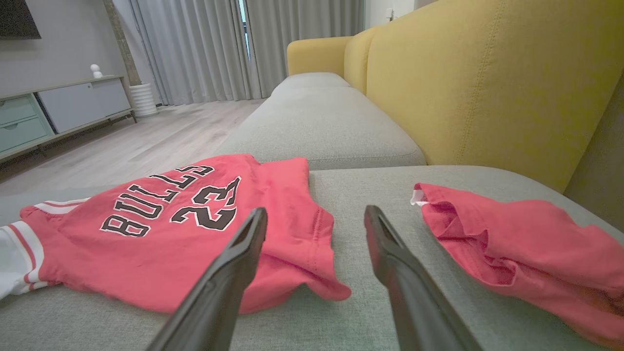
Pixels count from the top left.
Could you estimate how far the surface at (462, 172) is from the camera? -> 41.0 cm.
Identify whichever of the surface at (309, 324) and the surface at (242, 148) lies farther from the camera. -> The surface at (242, 148).
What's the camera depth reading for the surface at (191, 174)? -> 35.4 cm.
